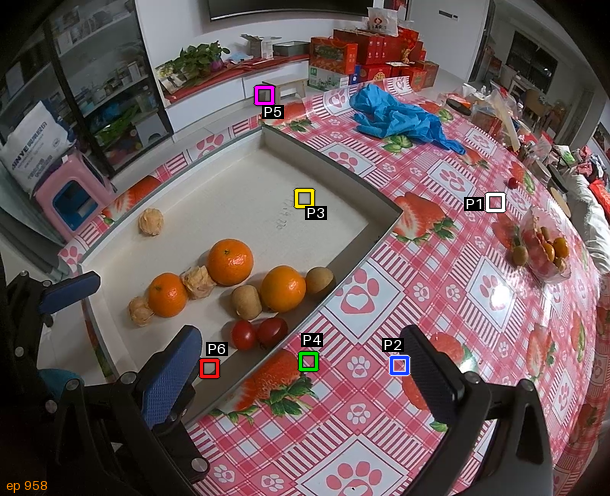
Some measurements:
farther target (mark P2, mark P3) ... mark P3
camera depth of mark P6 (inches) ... 6.6
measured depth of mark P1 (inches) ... 10.4
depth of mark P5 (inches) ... 54.4
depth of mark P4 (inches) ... 6.9
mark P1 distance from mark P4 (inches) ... 14.2
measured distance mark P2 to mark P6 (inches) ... 6.2
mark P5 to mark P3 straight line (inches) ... 64.0
